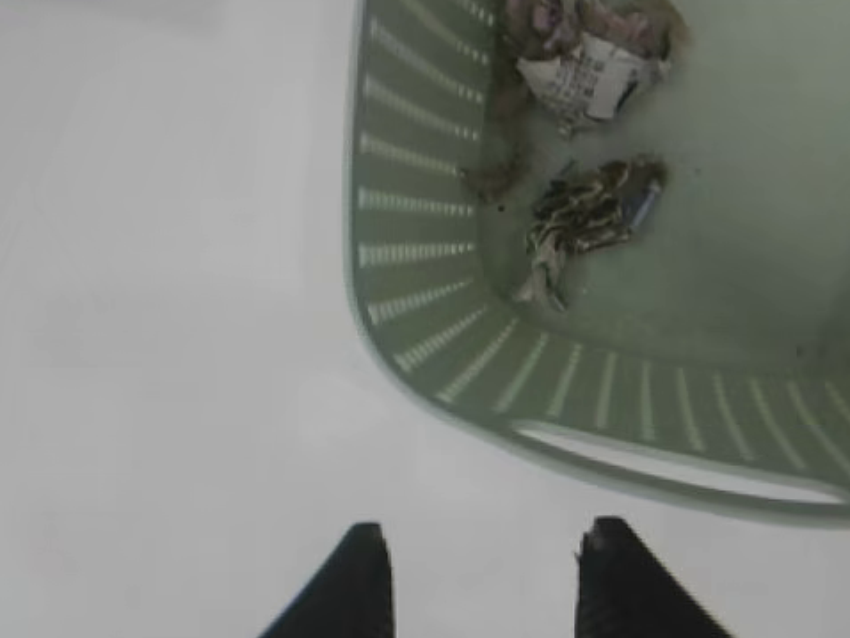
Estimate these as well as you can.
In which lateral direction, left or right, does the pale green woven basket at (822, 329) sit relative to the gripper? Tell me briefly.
Right, as far as I can tell.
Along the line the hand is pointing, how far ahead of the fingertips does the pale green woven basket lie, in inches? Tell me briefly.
Around 4.8 inches to go.
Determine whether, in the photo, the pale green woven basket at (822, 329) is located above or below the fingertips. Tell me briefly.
In the photo, the pale green woven basket at (822, 329) is above the fingertips.
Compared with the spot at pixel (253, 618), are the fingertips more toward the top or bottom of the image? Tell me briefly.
The fingertips are closer to the top edge than the spot at pixel (253, 618).
